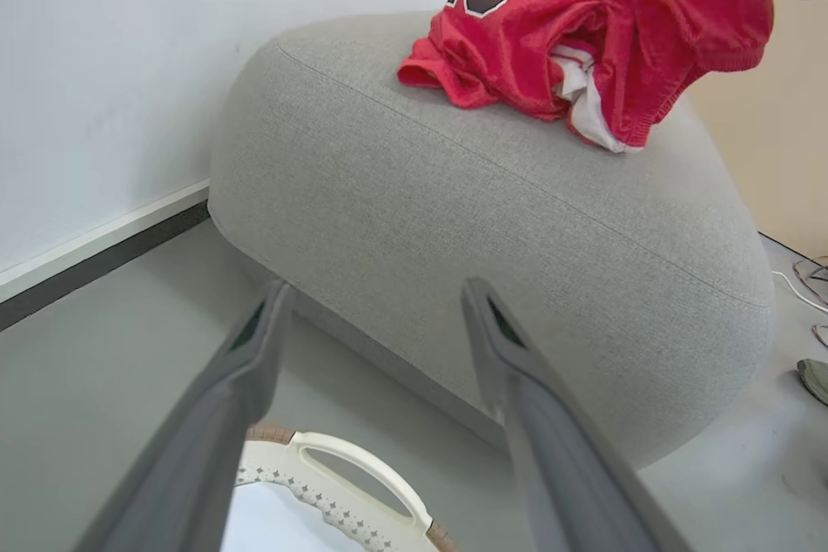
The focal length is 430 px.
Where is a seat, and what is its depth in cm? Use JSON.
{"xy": [505, 213], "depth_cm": 34.6}
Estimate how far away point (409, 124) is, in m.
0.365
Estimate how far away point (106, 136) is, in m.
0.441
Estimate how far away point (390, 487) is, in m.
0.296
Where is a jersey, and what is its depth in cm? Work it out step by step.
Pixel: (494, 23)
Edge pixels: (416, 40), (768, 40)
Span in the image = 768 - 416 = 352 px
True span ≈ 26.3 cm
Depth = focal length * true span / span in the image = 430 * 26.3 / 352 = 32.1 cm
